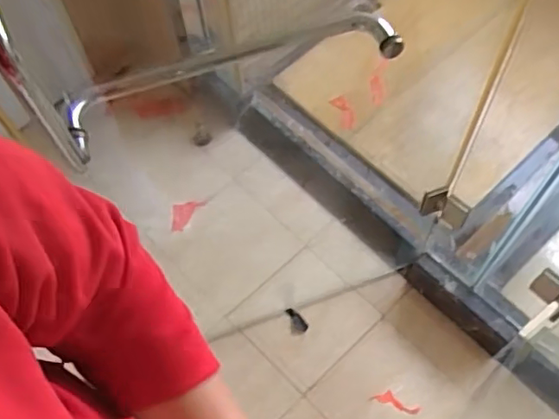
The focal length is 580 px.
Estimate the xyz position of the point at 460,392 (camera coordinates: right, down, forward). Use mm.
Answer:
(419, 424, 1292)

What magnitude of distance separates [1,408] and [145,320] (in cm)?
18.2

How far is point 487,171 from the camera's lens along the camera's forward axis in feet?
4.971

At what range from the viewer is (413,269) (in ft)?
4.425

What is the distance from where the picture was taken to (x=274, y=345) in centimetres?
136.7

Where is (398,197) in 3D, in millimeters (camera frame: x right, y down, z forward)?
(300, -28, 1450)

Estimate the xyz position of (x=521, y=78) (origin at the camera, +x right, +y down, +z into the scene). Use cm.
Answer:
(65.1, -35.0, 156.6)

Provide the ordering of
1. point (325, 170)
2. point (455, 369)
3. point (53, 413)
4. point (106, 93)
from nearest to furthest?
point (53, 413) → point (106, 93) → point (455, 369) → point (325, 170)

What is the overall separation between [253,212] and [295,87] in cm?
33.8

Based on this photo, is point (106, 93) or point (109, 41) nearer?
point (106, 93)

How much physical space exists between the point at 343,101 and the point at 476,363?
2.387 ft

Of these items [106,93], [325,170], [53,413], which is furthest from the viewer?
[325,170]

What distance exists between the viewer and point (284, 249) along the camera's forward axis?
142.0cm

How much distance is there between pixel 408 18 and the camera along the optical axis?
155.5cm

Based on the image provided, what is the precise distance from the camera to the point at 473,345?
133.4 cm

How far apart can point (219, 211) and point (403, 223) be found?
454mm

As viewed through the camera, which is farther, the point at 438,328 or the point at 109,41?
the point at 109,41

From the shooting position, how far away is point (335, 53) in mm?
1486

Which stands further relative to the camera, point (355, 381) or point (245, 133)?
point (245, 133)

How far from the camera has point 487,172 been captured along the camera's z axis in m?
1.515

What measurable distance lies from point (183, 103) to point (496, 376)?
39.68 inches

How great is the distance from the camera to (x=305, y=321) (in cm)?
137.4

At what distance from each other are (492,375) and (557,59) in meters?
0.840
